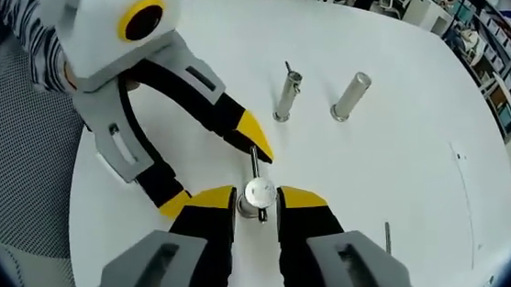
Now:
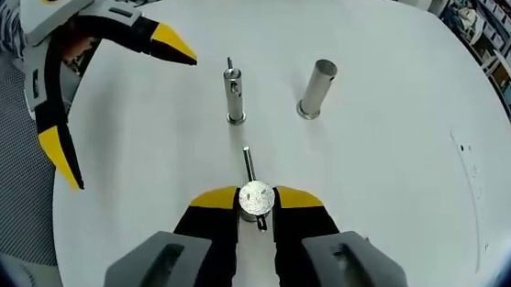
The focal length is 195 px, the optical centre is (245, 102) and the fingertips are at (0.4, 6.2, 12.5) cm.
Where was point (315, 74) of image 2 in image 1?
[353, 84]
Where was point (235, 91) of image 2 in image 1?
[297, 91]
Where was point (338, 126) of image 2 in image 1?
[363, 130]
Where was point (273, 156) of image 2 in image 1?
[309, 151]
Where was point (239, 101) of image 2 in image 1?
[291, 100]
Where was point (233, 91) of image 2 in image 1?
[296, 90]
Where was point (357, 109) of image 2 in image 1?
[377, 117]
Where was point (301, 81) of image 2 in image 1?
[333, 88]
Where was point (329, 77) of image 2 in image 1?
[365, 87]
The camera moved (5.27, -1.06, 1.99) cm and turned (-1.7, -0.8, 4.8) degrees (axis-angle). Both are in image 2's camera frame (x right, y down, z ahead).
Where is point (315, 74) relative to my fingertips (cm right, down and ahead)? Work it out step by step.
Same point in image 1: (353, 84)
Lens distortion: too large to triangulate
Depth ≈ 15.7 cm
Right of the camera ≈ 5.9 cm
Down from the camera ≈ -2.4 cm
Offset = (right, down, depth) − fingertips = (5.9, -2.4, 15.7) − (0.4, 6.2, 12.5) = (5.5, -8.6, 3.2) cm
Would the fingertips close on that exact spot? no
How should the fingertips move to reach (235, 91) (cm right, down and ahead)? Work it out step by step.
Same point in image 1: (297, 91)
Lens distortion: small
Without the rotation = (297, 91) rotated by (1.7, 0.8, -4.8) degrees = (299, 81)
Disparity in x = 299 − 235 = 64 px
Pixels from centre = 299 − 245 = 54 px
Depth = (focal length × move right − pixels from centre × move ahead) / disparity = (195 × 5.27 − 54 × 1.99) / 64 = (1027.65 − 107.46) / 64 = 920.19 / 64 = 14.4 cm
Right of the camera = (x − centre x) × depth / focal length = (235 − 245) × 14.4 / 195 = -0.7 cm
Down from the camera = (y − centre y) × depth / focal length = (91 − 102) × 14.4 / 195 = -0.8 cm
Offset = (right, down, depth) − fingertips = (-0.7, -0.8, 14.4) − (0.4, 6.2, 12.5) = (-1.1, -7.0, 1.9) cm
Would the fingertips close on that exact spot? no
